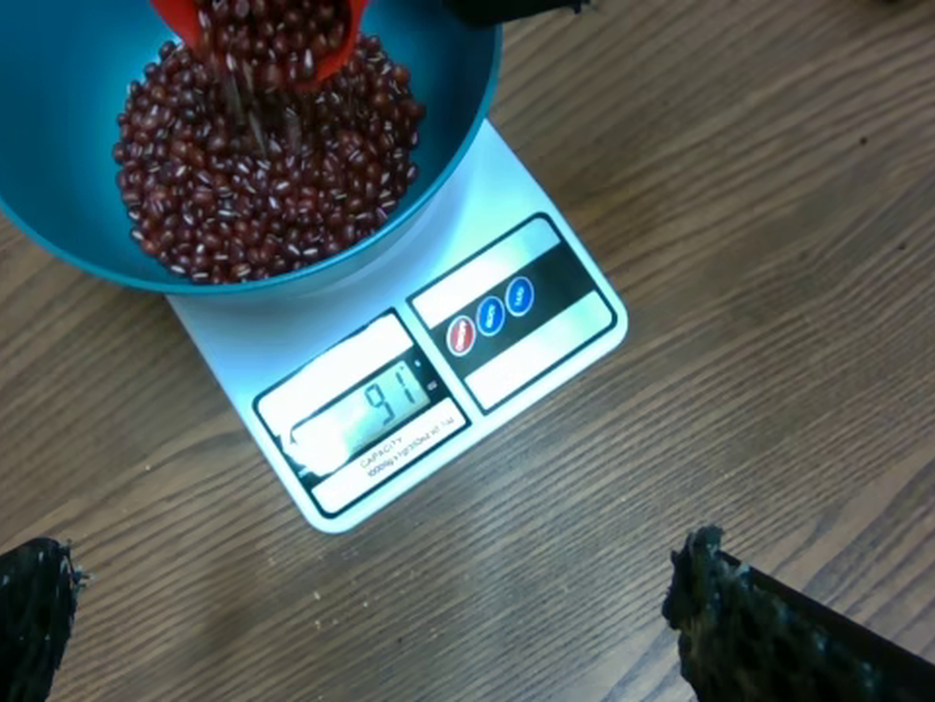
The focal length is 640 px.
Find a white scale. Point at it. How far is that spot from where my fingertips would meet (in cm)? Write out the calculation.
Where the fingertips would meet: pixel (376, 577), depth ≈ 9.5 cm
White scale: pixel (376, 369), depth ≈ 25.0 cm
Ahead = object depth − fingertip depth = 25.0 − 9.5 = 15.5 cm
Right of the fingertips ≈ -0.1 cm
Down from the fingertips ≈ -2.7 cm
Total distance = √(ahead² + right² + down²) = √(15.5² + (-0.1)² + (-2.7)²) = 15.7 cm
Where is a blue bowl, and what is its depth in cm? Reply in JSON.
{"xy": [49, 57], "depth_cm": 22.1}
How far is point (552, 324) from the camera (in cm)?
25.4
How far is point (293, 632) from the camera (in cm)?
25.0
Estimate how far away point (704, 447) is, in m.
0.258
